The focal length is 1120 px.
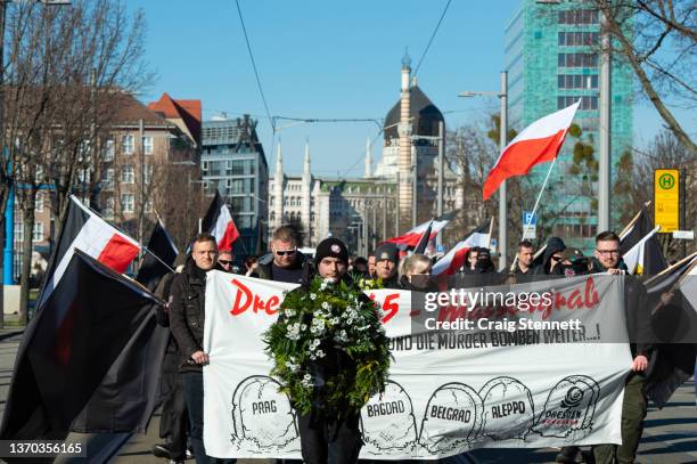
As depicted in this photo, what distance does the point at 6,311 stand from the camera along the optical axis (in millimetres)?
35156

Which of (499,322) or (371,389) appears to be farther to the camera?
(499,322)

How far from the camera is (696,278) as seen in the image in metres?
8.92

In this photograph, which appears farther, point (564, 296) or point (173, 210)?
point (173, 210)

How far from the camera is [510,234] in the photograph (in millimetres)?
49219

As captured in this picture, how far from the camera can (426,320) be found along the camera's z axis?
8133 millimetres

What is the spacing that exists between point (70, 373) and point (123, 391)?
0.68 m

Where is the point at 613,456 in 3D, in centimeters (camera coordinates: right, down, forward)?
(195, 165, 823)

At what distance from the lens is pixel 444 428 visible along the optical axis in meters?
8.06

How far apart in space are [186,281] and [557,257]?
498 cm

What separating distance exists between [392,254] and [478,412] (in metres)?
2.01

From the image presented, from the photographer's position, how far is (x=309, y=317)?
642cm

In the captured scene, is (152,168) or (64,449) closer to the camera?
(64,449)

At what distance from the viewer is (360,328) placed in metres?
6.42

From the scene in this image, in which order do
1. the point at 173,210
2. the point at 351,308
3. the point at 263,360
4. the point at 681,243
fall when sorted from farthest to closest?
the point at 173,210
the point at 681,243
the point at 263,360
the point at 351,308

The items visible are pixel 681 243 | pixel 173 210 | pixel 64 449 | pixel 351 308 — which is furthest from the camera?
pixel 173 210

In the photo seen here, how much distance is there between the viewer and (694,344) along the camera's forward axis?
30.1 ft

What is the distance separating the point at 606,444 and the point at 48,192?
2562 centimetres

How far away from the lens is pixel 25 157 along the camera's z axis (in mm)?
27984

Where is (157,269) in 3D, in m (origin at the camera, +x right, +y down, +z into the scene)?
(-2.04, 0.40, 11.94)

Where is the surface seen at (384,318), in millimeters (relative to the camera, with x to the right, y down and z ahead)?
(259, 625, 8070)

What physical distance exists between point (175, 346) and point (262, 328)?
1215mm

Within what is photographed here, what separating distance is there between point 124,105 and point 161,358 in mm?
23366
